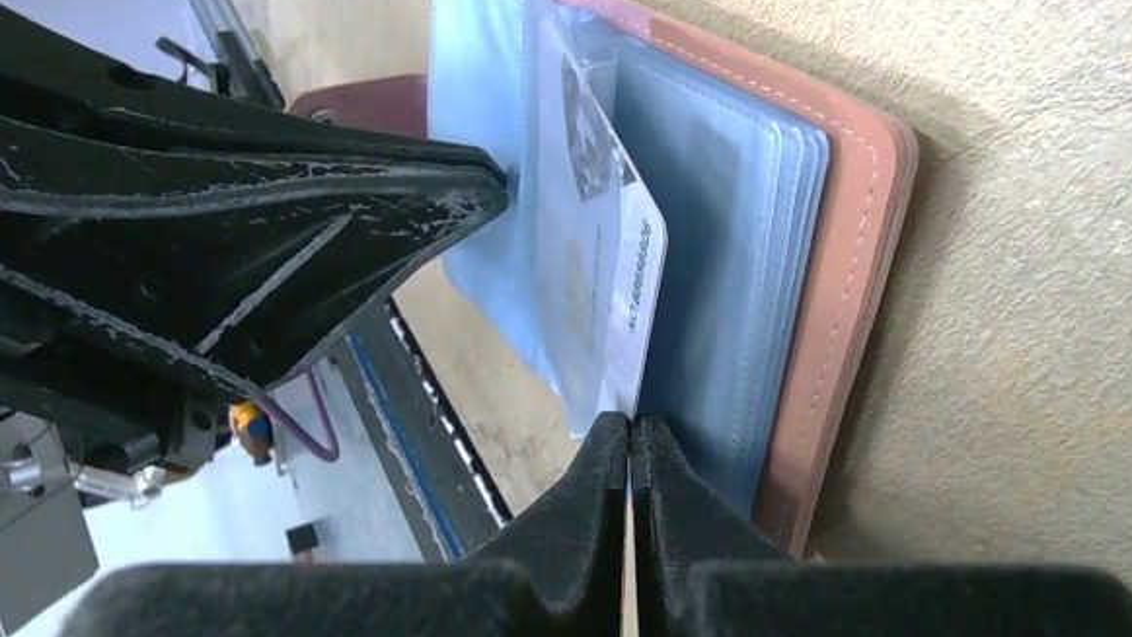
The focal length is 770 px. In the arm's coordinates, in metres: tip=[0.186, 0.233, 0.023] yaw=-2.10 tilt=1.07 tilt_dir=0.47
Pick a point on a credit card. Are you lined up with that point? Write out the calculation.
Credit card: pixel (622, 267)
Going straight down, the gripper lands at: (688, 406)
Gap right in the image ≈ 0.004 m
Gap up in the image ≈ 0.034 m
Image right, in the arm's axes = (cos(yaw), sin(yaw)) = (cos(-2.10), sin(-2.10)) = (-0.505, -0.863)
Image up, in the arm's axes = (-sin(yaw), cos(yaw)) = (0.863, -0.505)
Move = gap right × image right + gap up × image up = 0.004 × (-0.505, -0.863) + 0.034 × (0.863, -0.505) = (0.027, -0.021) m
Target = tip + move = (0.186, 0.233) + (0.027, -0.021) = (0.213, 0.212) m
Length of the move = √(0.027² + (-0.021)²) = 0.034 m
Lined up (within 0.02 m)? 0.034 ≥ 0.02, so no
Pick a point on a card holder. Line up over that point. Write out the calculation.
Card holder: pixel (860, 236)
Going straight down, the gripper lands at: (688, 406)
Gap right in the image ≈ 0.045 m
Gap up in the image ≈ 0.046 m
Image right, in the arm's axes = (cos(yaw), sin(yaw)) = (cos(-2.10), sin(-2.10)) = (-0.505, -0.863)
Image up, in the arm's axes = (-sin(yaw), cos(yaw)) = (0.863, -0.505)
Move = gap right × image right + gap up × image up = 0.045 × (-0.505, -0.863) + 0.046 × (0.863, -0.505) = (0.017, -0.062) m
Target = tip + move = (0.186, 0.233) + (0.017, -0.062) = (0.203, 0.171) m
Length of the move = √(0.017² + (-0.062)²) = 0.064 m
Lined up to begin with (within 0.02 m)? 0.064 ≥ 0.02, so no
